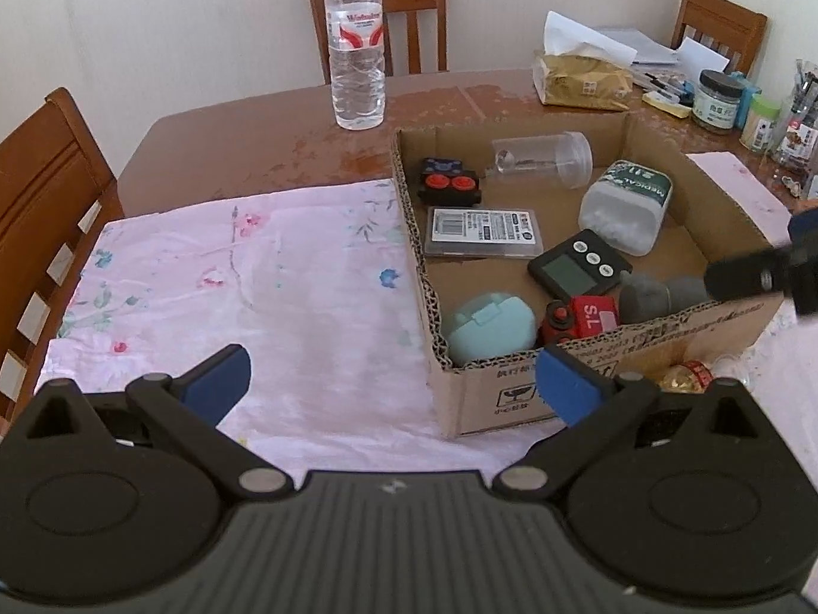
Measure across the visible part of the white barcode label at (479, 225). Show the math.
Physical size: about 7.7 cm
Opposite edges: (432, 224), (532, 228)
Size in the image = sqrt((532 - 432)^2 + (228 - 224)^2) = 100 px
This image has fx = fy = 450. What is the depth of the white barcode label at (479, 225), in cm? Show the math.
Depth = focal length * physical size / size in the image = 450 * 7.7 / 100 = 34.6 cm
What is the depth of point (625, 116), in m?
0.388
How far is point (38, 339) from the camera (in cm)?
29.6
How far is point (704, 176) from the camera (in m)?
0.295
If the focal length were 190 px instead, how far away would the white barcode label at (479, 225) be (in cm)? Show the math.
Depth = focal length * physical size / size in the image = 190 * 7.7 / 100 = 14.6 cm
